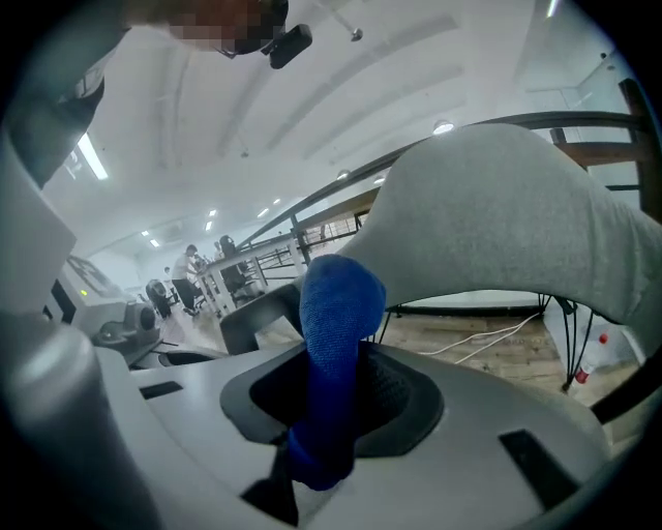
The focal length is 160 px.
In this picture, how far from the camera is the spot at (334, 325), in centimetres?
9.0
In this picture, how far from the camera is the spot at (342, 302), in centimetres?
9.8
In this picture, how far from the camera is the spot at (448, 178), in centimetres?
18.3
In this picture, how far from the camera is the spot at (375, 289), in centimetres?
10.8
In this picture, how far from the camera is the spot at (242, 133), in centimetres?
254.3
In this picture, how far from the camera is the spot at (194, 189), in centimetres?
263.2
